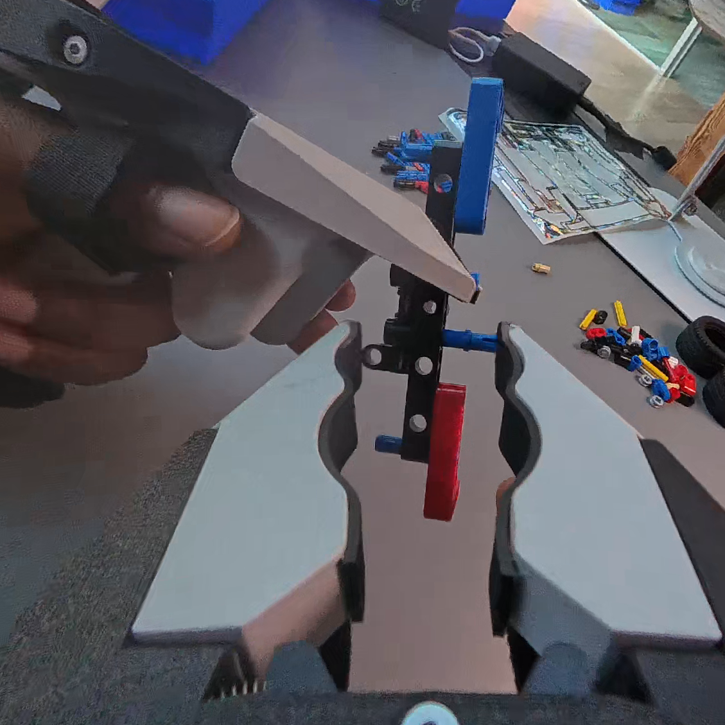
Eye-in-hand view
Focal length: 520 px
### Is the small build at pixel 435,360 nearer to the camera than the spot at pixel 338,641, or the other way round?
the small build at pixel 435,360

### Report the depth value at the spot at pixel 130,361. Use centimeters.
18.2 cm

### From where this photo was taken, how far away is the spot at pixel 193,274? Use centimeters.
14.4 cm

### Please estimate how far the small build at pixel 435,360 lies from the spot at pixel 193,274. Use centimeters.
6.8 cm

